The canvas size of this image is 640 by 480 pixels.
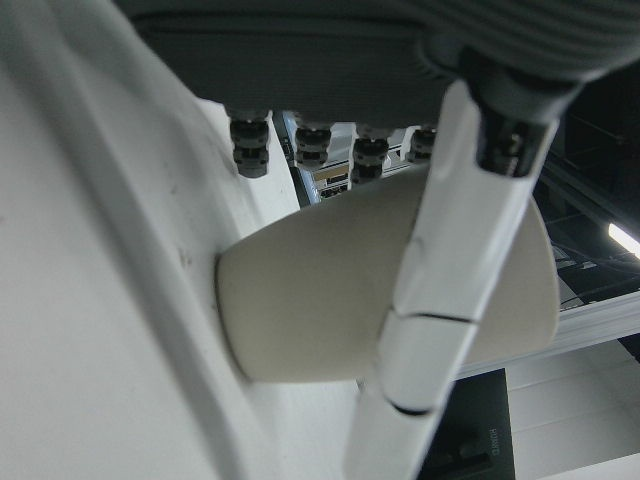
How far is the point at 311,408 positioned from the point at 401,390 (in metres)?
0.208

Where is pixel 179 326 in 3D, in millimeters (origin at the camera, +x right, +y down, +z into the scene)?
(-38, 24, 123)

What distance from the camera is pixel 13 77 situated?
8.2 cm

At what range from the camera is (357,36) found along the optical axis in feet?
0.250

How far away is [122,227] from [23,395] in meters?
0.049

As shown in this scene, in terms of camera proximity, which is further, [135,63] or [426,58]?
[135,63]

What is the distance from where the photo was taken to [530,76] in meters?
0.065

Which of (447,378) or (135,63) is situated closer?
(447,378)

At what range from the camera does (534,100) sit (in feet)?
0.221

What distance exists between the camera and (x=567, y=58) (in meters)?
0.060

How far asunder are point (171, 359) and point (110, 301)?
27mm

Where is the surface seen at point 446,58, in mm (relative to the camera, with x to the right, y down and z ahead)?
(20, -29, 74)

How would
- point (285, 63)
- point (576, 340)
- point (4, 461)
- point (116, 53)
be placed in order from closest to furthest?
point (4, 461), point (285, 63), point (116, 53), point (576, 340)

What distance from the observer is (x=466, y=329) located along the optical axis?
0.289 ft

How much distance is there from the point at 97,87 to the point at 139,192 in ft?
0.089

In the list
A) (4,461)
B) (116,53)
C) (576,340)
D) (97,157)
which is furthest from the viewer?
(576,340)

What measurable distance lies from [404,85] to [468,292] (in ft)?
0.136

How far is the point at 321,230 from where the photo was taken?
14.5 centimetres

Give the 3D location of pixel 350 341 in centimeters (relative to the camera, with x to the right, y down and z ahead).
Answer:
(0.9, 3.1, 14.0)

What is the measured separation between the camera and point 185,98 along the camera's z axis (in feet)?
0.638

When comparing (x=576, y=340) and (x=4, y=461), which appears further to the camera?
(x=576, y=340)

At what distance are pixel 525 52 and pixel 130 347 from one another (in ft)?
0.292

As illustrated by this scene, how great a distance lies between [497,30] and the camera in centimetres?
5.9
